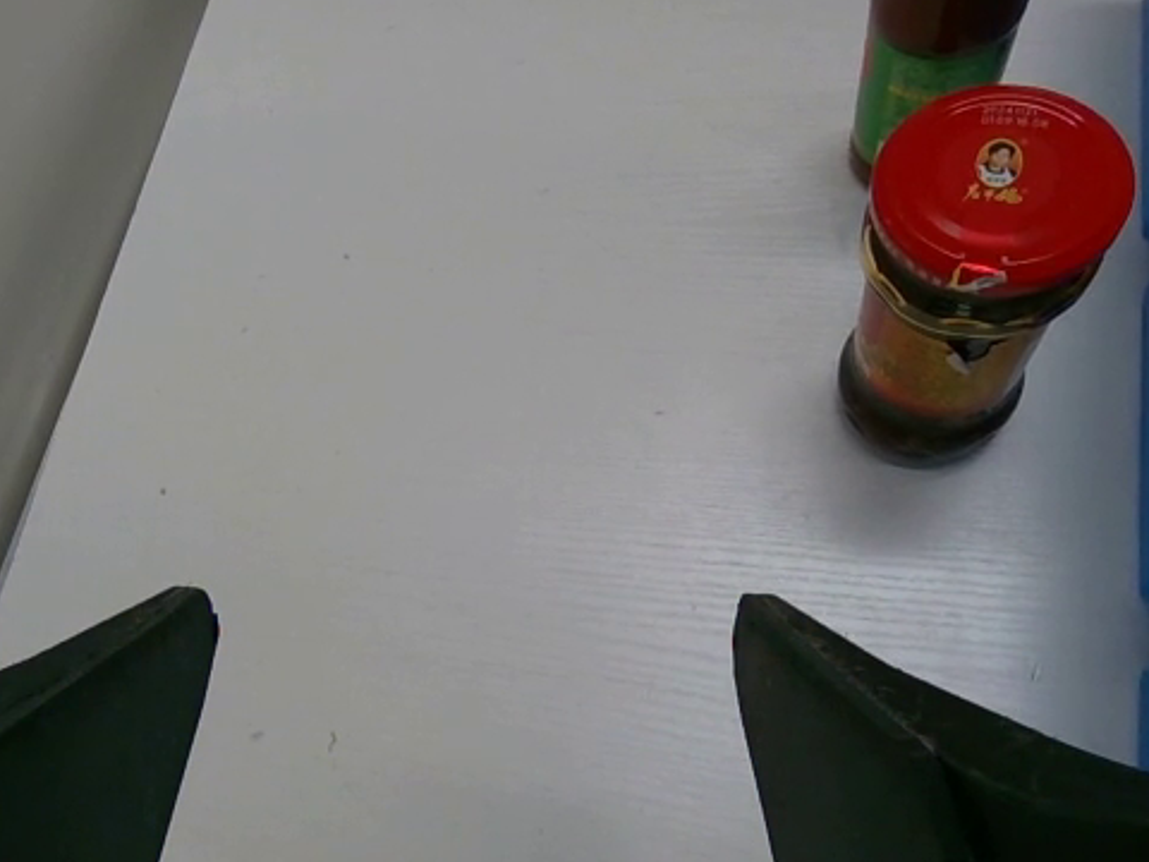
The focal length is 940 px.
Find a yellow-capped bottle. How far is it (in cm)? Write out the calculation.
Position in the image: (939, 32)
Endpoints: (864, 39), (1006, 61)
Apparent size = sqrt((1006 - 864)^2 + (61 - 39)^2) = 144 px
Physical size: about 5.0 cm
Distance = focal length * physical size / apparent size = 940 * 5.0 / 144 = 32.6 cm
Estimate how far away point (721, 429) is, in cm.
39.3
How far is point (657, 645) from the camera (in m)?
0.370
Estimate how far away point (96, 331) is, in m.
0.500
